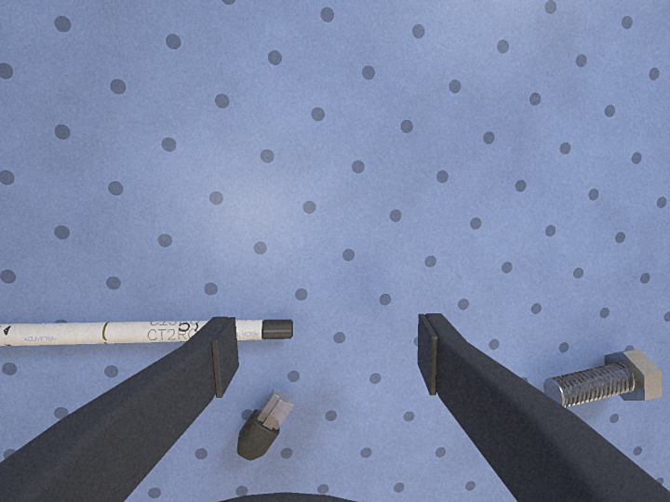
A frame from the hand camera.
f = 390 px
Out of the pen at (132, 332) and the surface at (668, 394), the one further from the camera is the surface at (668, 394).
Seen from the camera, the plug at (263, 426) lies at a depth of 7.3 inches.
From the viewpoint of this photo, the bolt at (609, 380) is 8.0 inches away.
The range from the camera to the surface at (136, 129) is 6.6 inches.
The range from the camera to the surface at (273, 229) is 7.2 inches.
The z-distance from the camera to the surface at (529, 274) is 8.2 inches.
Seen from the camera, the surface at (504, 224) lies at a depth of 7.9 inches.
